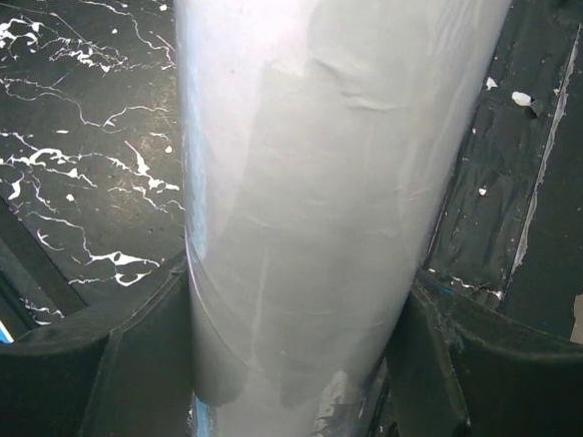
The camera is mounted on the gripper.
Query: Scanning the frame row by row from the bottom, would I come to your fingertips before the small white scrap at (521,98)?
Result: yes
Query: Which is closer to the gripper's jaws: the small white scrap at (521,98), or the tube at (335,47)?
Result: tube
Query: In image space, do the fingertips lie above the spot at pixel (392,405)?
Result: yes
